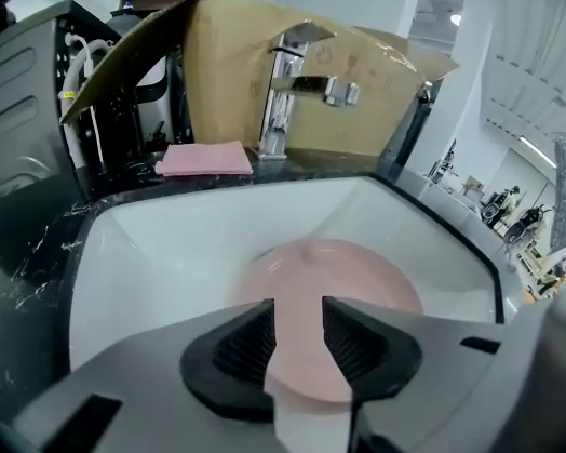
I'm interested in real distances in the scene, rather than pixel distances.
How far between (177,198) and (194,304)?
0.460 feet

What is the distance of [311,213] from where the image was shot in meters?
0.29

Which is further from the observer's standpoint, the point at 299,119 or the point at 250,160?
the point at 299,119

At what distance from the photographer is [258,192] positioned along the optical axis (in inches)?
8.19

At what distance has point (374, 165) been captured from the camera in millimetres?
363

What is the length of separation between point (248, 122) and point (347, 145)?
0.866 ft

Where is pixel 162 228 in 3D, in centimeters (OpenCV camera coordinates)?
(-13.6, 0.4, 16.4)

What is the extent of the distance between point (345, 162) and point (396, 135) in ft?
3.32

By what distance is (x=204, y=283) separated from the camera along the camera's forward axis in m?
0.21

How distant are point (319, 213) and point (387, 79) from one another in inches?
13.58

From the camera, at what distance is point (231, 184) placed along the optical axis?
18.2cm

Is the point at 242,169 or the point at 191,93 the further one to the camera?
the point at 191,93

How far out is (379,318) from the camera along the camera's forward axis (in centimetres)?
6.8

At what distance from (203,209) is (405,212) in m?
0.32

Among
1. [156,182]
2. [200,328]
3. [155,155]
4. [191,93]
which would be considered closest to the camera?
[200,328]

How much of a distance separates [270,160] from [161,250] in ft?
0.62

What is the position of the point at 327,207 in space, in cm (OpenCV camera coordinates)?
(8.4, -3.6, 29.6)

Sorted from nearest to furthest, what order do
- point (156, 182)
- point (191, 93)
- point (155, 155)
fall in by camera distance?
point (156, 182)
point (155, 155)
point (191, 93)

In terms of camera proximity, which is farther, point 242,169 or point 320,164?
point 320,164

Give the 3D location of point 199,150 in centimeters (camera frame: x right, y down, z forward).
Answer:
(-11.6, -10.2, 20.0)

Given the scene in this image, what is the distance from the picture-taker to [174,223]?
16.9 cm

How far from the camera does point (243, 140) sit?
0.859 feet

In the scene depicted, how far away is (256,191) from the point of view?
20.5cm
